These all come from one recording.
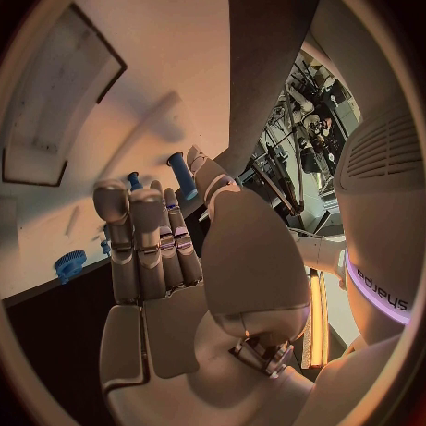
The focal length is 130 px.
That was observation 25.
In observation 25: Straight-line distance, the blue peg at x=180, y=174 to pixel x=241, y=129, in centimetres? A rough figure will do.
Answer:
About 15 centimetres.
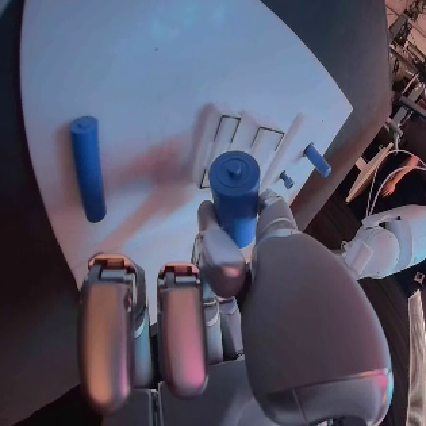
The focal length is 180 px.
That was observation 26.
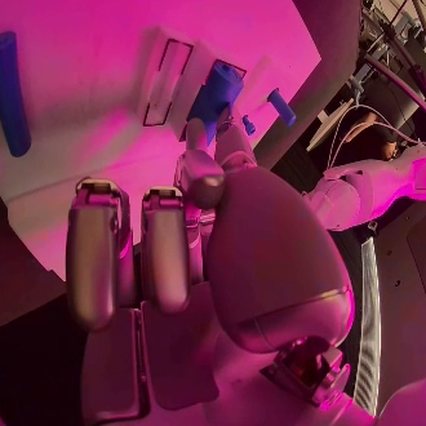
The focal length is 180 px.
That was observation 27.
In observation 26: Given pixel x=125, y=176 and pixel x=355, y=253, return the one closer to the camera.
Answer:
Pixel x=125, y=176, it seems.
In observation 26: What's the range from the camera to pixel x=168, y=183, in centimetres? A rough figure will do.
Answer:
Depth: 15 centimetres.
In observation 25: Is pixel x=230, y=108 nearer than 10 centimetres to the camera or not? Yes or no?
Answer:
No
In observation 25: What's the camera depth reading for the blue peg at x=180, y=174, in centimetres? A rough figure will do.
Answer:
The blue peg at x=180, y=174 sits about 13 centimetres away.
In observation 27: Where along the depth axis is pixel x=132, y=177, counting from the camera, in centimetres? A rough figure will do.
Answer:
It's 17 centimetres away.
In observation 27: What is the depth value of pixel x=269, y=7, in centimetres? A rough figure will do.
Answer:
Depth: 9 centimetres.
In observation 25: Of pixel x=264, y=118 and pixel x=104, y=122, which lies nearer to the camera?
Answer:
Pretty sure it's pixel x=104, y=122.
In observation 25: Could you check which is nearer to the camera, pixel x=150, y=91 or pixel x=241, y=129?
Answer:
Closer: pixel x=150, y=91
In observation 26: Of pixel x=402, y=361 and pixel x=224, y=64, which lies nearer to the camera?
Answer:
Pixel x=224, y=64, I think.
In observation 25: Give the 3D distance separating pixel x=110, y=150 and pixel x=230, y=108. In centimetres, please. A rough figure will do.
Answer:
Just about 14 centimetres.
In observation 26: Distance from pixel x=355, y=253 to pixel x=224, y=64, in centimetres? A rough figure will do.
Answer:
Estimated: 33 centimetres.
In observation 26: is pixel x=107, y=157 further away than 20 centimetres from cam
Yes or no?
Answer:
No
